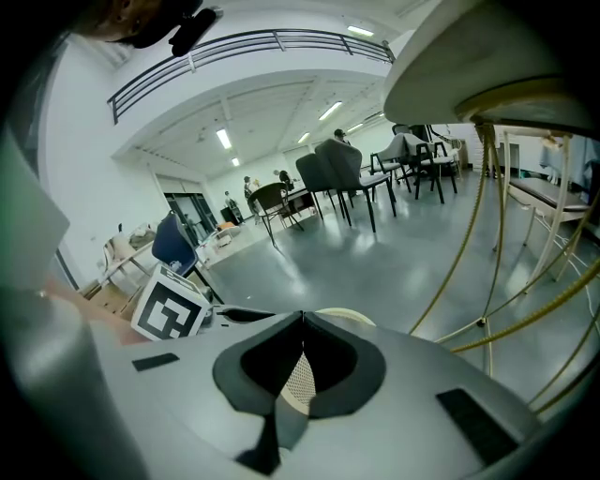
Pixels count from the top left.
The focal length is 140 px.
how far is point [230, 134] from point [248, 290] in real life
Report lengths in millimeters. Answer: About 4302mm
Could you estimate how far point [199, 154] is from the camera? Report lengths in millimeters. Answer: About 3357mm
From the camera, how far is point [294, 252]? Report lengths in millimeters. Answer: About 1485mm
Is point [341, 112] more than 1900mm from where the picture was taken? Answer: Yep
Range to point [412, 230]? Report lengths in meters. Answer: About 1.025m
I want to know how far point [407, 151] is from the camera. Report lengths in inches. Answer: About 53.8in
